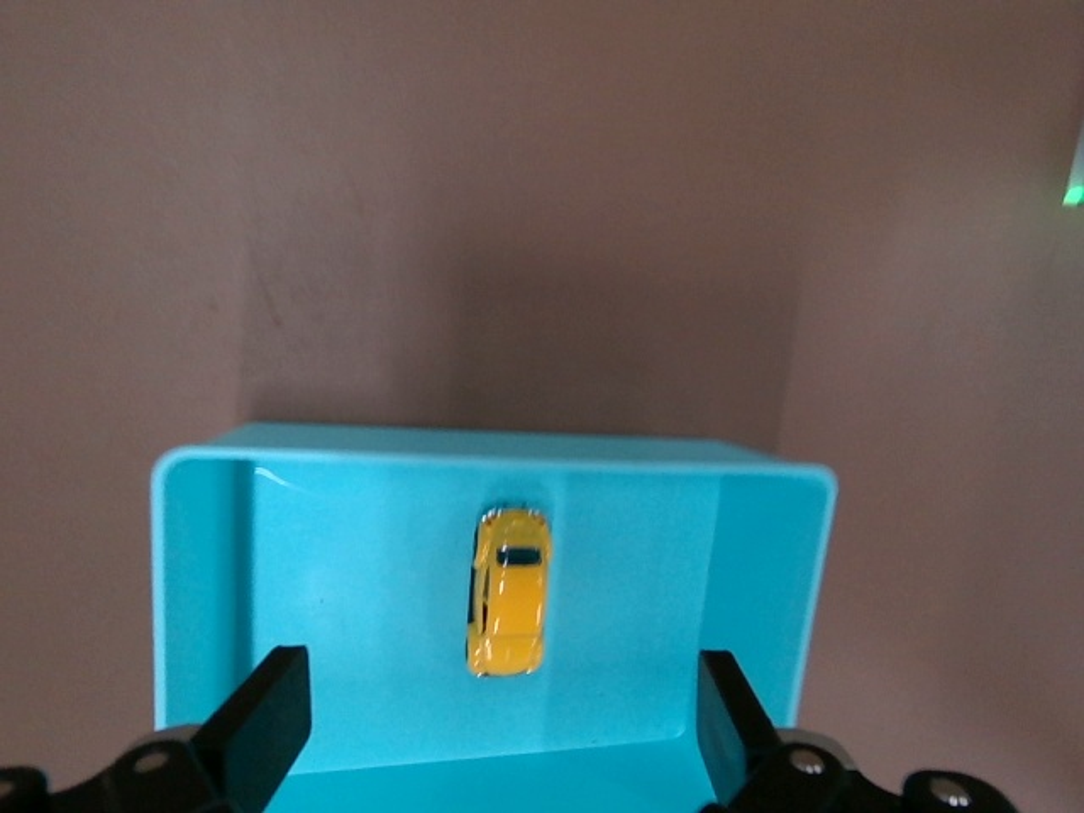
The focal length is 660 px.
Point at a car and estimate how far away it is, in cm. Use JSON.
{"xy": [510, 590], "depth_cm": 36.9}
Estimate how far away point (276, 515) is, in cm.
36.5
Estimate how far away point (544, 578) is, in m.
0.38
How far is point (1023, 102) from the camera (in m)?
0.44
